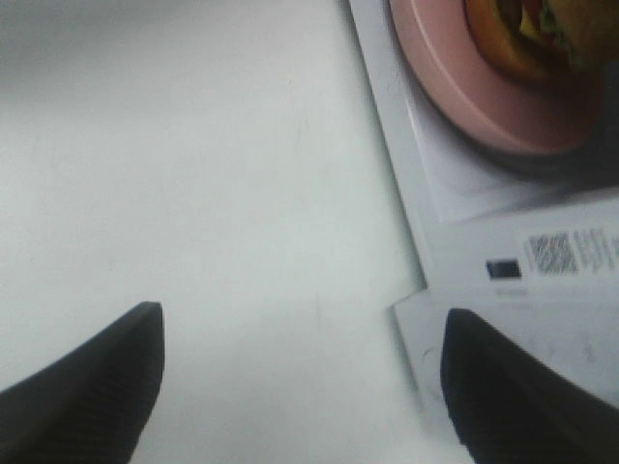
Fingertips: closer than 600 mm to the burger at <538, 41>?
yes

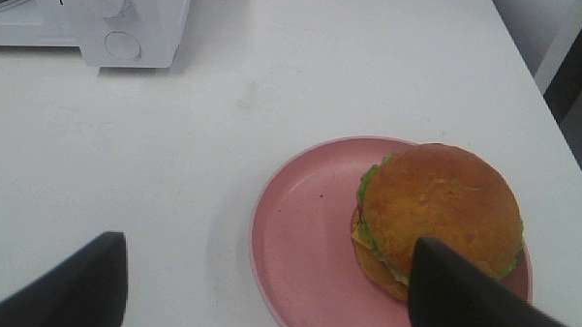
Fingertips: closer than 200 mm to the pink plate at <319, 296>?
no

